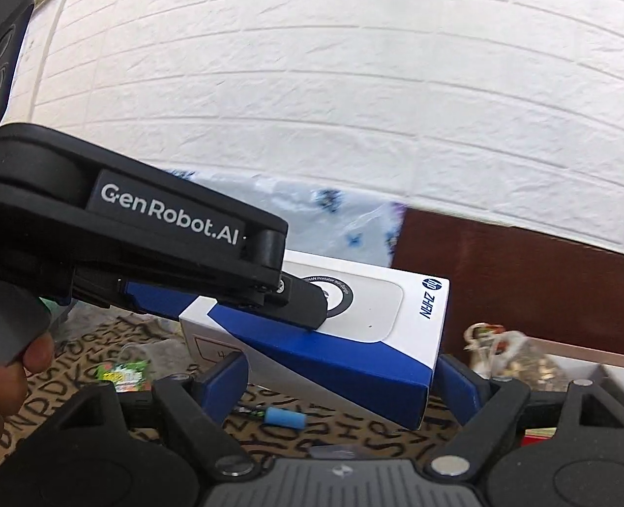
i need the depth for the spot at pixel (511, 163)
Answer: 384 mm
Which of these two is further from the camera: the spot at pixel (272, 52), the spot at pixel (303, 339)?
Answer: The spot at pixel (272, 52)
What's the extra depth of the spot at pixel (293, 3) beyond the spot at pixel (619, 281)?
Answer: 150 mm
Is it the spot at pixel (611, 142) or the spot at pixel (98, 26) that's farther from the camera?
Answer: The spot at pixel (98, 26)
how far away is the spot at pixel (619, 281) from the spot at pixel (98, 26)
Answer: 1074 mm
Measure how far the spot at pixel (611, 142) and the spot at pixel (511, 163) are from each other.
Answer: 147 mm
